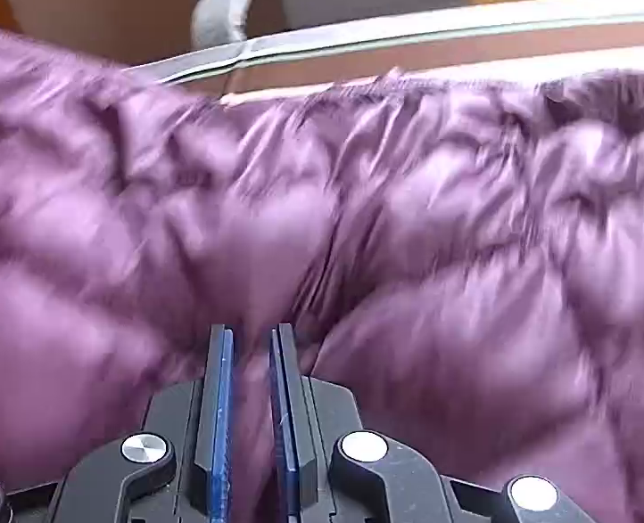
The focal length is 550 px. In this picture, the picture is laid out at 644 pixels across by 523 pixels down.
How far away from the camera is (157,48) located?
4.917 feet

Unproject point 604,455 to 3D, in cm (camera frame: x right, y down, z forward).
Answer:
(6.5, 4.5, 10.8)

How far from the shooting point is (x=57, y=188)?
0.13 meters

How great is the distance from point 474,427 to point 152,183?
3.95 inches

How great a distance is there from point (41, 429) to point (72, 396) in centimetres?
1.1

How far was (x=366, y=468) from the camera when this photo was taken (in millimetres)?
78

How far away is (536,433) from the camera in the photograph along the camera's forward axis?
112 mm

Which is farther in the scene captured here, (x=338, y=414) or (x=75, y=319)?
(x=75, y=319)

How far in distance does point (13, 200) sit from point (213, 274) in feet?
0.19

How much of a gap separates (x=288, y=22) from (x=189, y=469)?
43.56 inches

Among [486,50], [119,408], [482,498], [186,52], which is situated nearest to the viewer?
[482,498]

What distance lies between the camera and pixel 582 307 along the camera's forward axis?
12.4cm

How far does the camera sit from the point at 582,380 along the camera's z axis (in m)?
0.12

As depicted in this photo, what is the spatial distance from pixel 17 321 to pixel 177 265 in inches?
1.67

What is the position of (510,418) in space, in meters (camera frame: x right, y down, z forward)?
(0.042, 0.035, 0.114)

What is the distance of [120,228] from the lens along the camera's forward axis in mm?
133

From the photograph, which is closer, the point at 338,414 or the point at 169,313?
the point at 338,414

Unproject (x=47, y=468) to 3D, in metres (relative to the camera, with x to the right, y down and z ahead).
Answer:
(-0.059, 0.048, 0.105)

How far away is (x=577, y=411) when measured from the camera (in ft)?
0.37

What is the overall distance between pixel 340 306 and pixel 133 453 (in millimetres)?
66

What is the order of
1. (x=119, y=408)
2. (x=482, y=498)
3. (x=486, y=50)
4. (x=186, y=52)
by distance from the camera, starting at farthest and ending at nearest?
(x=186, y=52) → (x=486, y=50) → (x=119, y=408) → (x=482, y=498)

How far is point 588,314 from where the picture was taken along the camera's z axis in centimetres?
12.3
